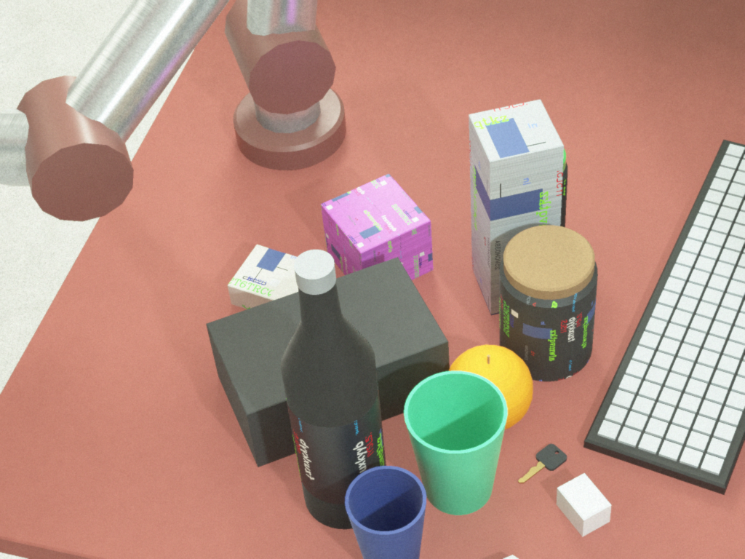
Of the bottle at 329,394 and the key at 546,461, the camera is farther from the key.
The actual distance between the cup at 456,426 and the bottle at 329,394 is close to 0.19 meters.
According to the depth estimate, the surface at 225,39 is 1.73 meters from the camera.
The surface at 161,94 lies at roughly 2.63 meters from the camera.
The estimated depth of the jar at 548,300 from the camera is 1.25 meters.
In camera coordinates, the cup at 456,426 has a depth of 1.25 meters.
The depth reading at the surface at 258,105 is 1.54 meters.
